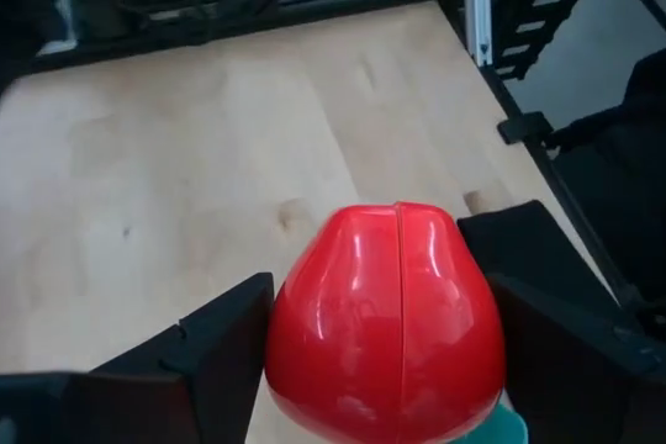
How long is a straight line from the fingertips to the red toy fruit near (386, 358)? Answer in a sentence.
=> The straight-line distance between the gripper tips and the red toy fruit near (386, 358) is 1.2 in.
